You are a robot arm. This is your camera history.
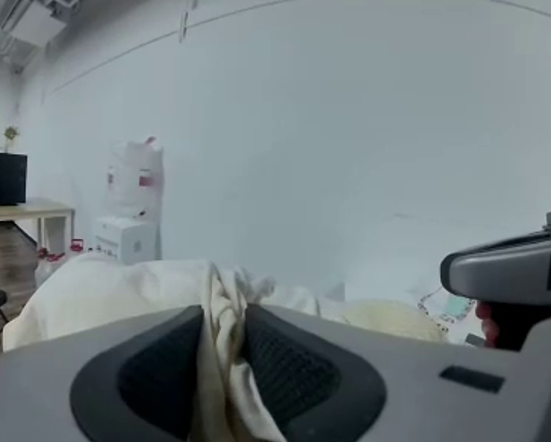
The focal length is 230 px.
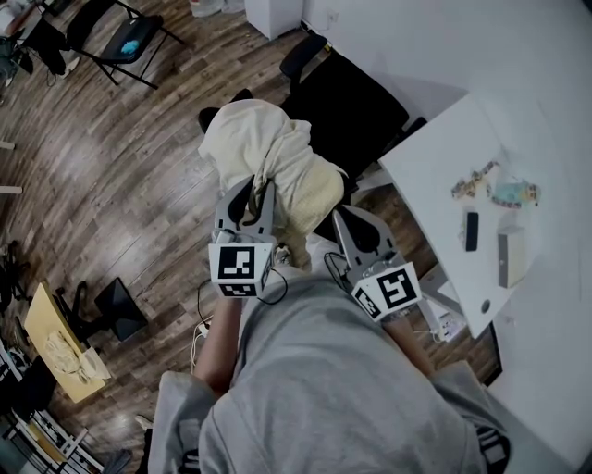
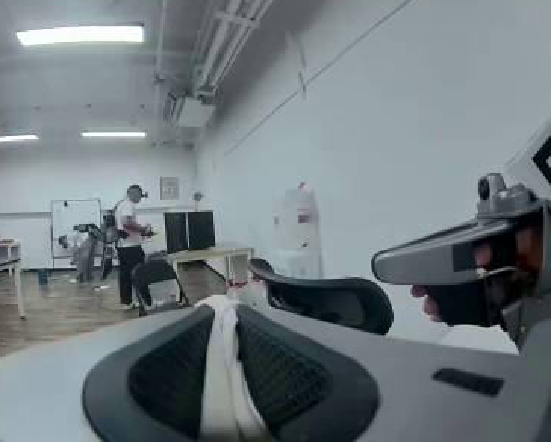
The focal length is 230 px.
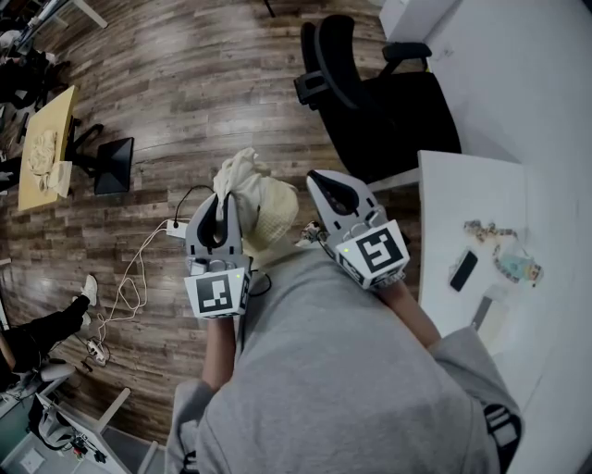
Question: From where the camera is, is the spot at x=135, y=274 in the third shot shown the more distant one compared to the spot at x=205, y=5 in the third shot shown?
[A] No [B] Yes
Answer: A

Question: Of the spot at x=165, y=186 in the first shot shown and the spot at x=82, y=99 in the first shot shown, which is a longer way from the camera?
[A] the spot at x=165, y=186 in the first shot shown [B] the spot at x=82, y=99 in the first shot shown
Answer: B

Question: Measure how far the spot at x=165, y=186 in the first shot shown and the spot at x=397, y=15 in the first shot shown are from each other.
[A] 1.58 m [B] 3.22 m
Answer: A

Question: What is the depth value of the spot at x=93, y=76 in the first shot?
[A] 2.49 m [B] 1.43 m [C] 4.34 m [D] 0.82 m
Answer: B

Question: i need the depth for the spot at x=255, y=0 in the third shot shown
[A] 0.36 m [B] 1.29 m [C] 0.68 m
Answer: B

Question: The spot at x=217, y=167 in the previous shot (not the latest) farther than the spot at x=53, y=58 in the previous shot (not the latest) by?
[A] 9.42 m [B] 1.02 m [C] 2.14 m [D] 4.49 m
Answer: C

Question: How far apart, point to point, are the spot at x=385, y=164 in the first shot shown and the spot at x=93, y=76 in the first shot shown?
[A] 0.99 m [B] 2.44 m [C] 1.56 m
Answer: B

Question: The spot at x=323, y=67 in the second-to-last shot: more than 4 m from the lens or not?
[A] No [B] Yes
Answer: A

